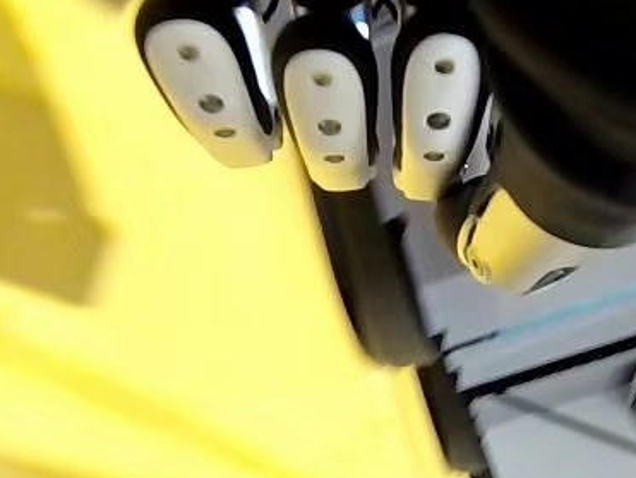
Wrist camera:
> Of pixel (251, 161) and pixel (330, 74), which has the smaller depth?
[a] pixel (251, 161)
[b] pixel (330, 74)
[b] pixel (330, 74)
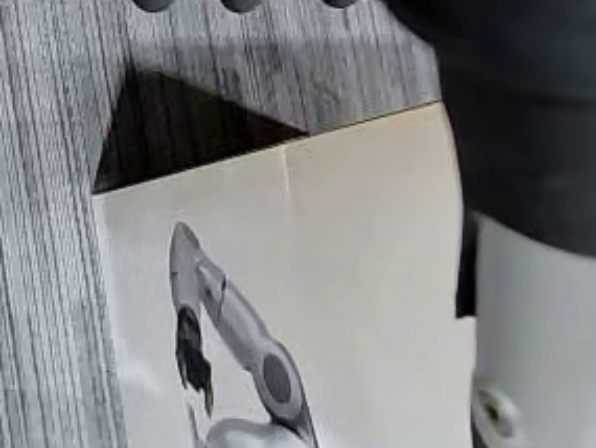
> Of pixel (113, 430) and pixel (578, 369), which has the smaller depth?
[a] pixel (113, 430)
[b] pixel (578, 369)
[b] pixel (578, 369)
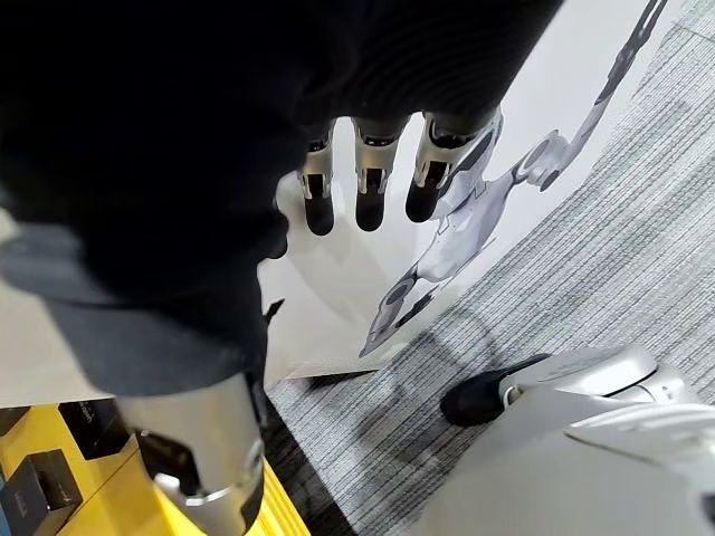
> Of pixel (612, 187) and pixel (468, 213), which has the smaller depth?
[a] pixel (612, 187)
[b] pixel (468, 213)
[b] pixel (468, 213)
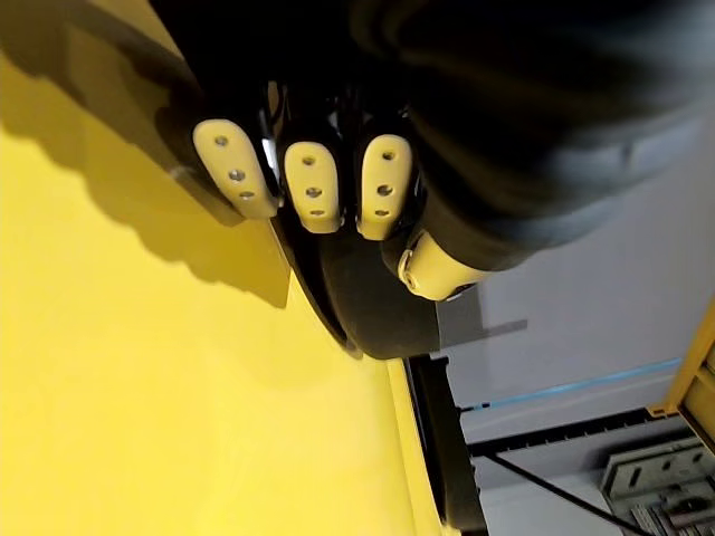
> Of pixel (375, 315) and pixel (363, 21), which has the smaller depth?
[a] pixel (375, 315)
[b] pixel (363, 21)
[b] pixel (363, 21)
